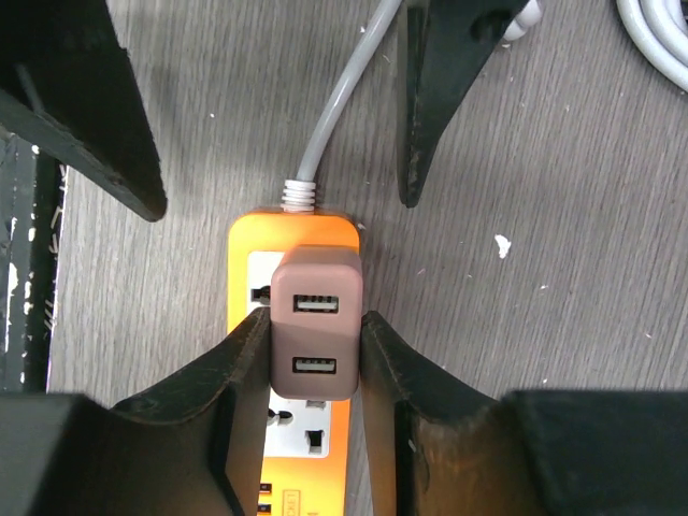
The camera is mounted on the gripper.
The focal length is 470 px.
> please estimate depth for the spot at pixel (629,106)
0.201 m.
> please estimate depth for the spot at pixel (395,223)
0.203 m.
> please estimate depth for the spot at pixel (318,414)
0.181 m.
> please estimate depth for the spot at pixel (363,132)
0.196 m.
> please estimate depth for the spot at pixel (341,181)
0.198 m.
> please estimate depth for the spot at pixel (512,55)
0.195 m.
